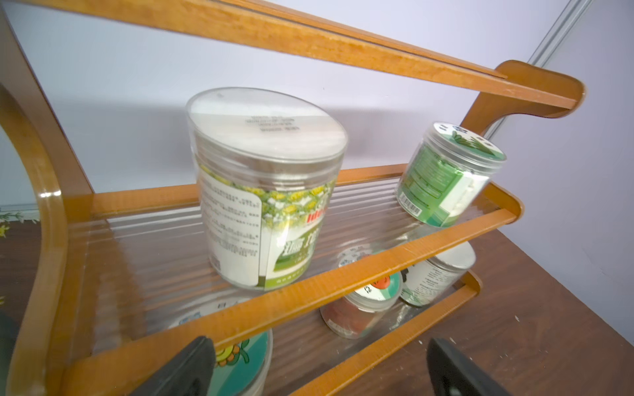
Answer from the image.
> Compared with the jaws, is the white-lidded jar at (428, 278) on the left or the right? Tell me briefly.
Pretty sure it's right.
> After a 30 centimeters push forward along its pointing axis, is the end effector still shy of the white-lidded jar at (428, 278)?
No.
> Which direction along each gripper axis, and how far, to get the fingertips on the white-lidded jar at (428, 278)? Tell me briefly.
Move 15.3 centimeters right, 12.4 centimeters down and 17.5 centimeters forward.
